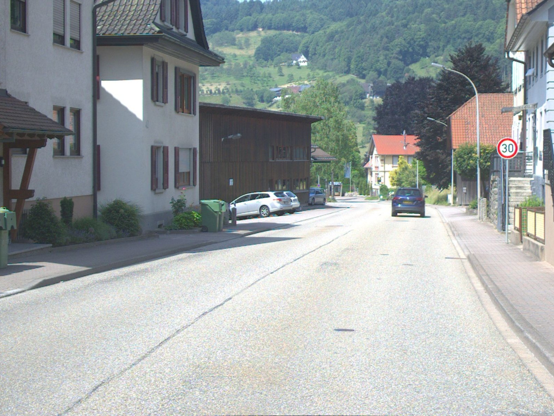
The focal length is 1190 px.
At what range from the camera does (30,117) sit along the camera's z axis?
24.2 m

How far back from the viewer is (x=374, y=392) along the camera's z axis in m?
9.08

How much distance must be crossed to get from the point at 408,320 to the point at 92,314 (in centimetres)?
384

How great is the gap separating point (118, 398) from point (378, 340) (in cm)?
431

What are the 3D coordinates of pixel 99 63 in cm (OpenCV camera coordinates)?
(-491, -397, 3285)

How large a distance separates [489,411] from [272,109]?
72042mm

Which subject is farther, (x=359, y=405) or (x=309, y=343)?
(x=309, y=343)

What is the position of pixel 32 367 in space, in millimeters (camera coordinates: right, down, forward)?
(-2091, 1355, 10174)

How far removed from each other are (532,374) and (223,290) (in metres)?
8.22

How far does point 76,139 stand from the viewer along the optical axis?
3099 cm

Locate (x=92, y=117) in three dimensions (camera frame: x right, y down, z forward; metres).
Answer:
(-5.02, -2.45, 32.32)

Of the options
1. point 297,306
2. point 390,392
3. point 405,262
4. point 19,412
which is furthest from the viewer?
point 405,262

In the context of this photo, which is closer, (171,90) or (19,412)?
(19,412)

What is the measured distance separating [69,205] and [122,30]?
391 inches

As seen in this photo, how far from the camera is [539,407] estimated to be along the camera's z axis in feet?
28.0

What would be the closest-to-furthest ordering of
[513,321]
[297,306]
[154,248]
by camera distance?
[513,321] < [297,306] < [154,248]

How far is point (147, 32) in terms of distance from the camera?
38.3m

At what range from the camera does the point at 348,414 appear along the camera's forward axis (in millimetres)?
8205

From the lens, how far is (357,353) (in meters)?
11.3

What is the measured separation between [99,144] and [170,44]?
23.2ft

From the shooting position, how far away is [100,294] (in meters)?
17.5

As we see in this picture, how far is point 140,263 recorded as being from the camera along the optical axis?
2487 centimetres

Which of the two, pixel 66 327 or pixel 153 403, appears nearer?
pixel 153 403
